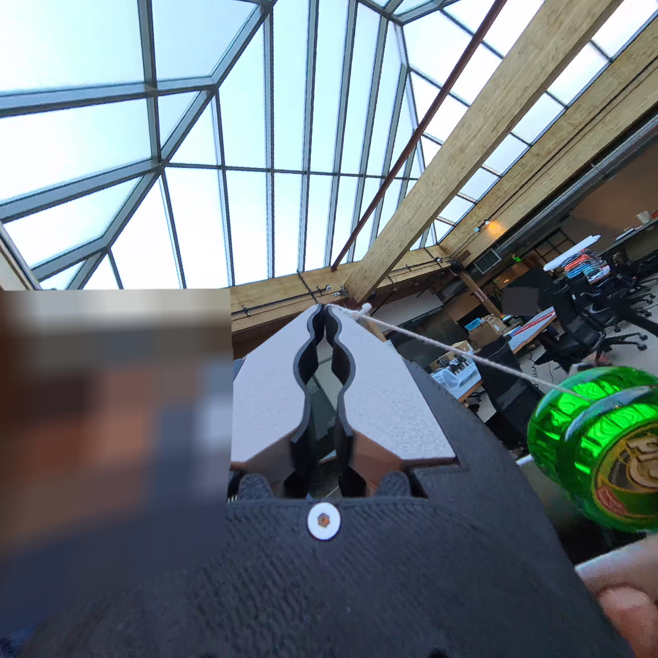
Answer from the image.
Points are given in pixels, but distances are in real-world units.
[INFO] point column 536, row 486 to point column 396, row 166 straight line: 16.8 feet
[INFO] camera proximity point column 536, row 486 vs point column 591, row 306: point column 536, row 486
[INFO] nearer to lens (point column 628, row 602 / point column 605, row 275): point column 628, row 602
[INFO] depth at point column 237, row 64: 12.4 feet
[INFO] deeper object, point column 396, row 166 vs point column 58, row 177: point column 396, row 166
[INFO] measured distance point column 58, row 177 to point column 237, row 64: 8.9 feet
